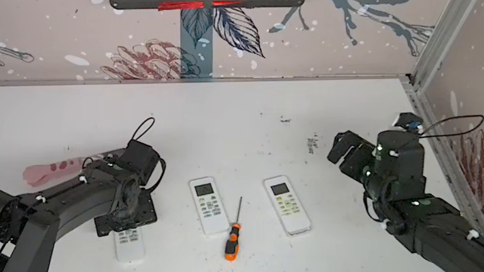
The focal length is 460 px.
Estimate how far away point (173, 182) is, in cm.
101.5
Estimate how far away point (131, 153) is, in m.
0.792
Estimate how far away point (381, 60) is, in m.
1.226
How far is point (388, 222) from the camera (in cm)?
65.2
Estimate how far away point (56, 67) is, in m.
1.248
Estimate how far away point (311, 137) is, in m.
1.109
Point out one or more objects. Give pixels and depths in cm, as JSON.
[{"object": "orange black screwdriver", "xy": [231, 246], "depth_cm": 91.6}]
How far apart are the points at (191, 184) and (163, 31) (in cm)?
40.4
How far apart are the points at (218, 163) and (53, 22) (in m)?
0.540
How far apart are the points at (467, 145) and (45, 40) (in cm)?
105.9
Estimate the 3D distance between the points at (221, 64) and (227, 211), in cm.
44.4
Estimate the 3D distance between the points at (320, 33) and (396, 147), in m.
0.579
